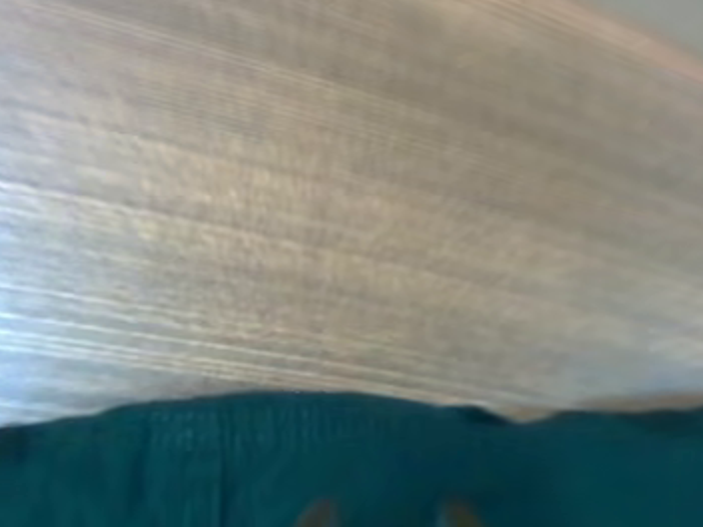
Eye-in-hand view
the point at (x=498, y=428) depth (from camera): 22.8 cm
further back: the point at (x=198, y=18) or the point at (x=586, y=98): The point at (x=586, y=98)
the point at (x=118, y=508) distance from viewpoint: 18.4 cm
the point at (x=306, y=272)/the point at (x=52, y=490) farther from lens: The point at (x=306, y=272)
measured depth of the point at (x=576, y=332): 25.5 cm
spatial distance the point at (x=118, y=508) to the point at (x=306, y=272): 9.6 cm
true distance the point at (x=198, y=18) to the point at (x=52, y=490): 17.6 cm
